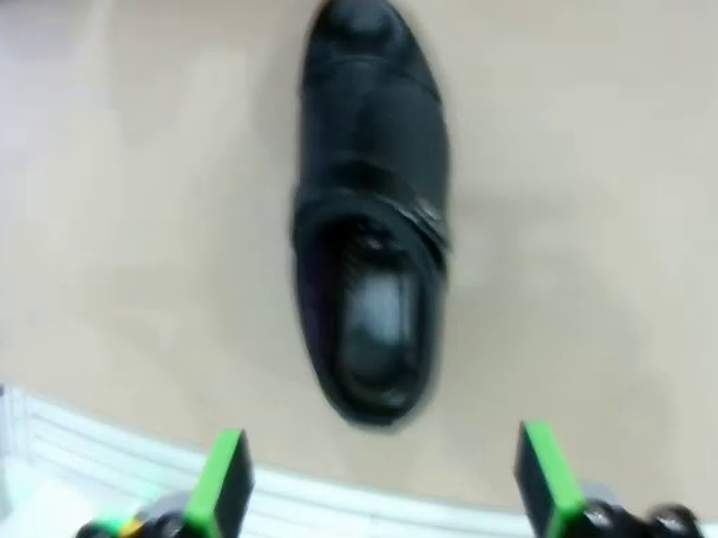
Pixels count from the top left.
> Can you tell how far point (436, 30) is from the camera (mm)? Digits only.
307
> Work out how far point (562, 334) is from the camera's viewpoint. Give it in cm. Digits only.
31.0
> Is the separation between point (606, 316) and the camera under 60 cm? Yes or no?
Yes
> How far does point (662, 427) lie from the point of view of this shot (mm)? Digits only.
302
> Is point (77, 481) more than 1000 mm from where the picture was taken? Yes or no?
No
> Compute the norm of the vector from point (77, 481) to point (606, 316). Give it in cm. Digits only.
64.9
